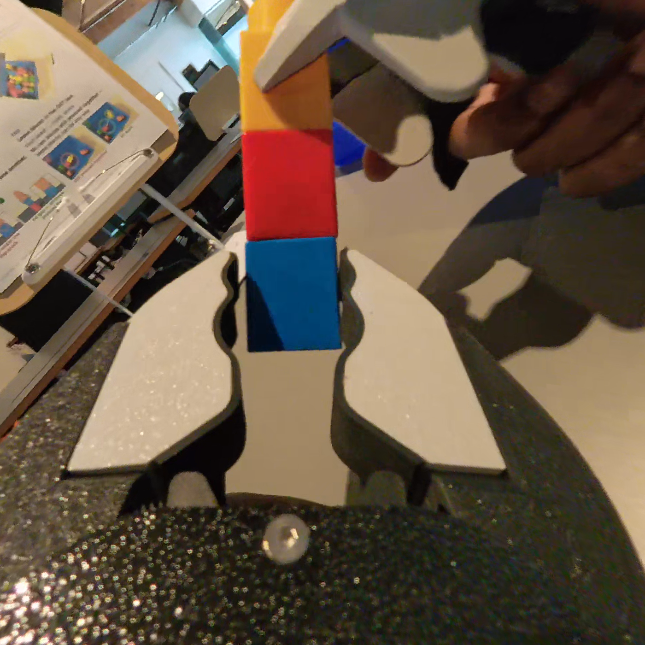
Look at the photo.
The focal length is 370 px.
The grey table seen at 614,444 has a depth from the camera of 13 cm.
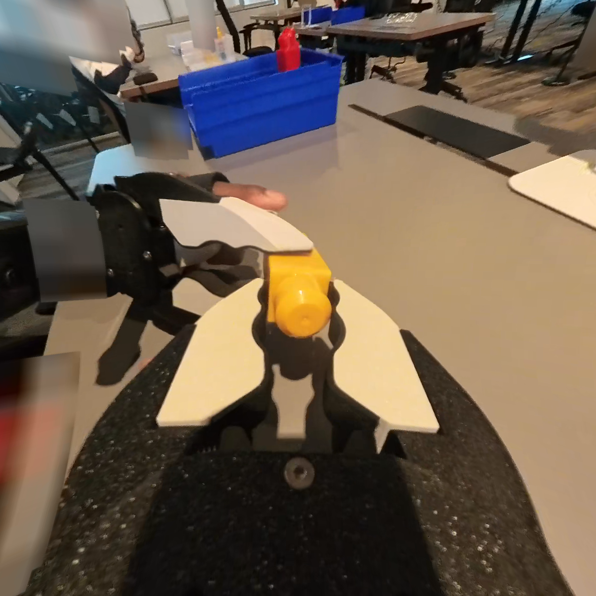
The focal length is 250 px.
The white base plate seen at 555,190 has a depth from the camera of 30 cm.
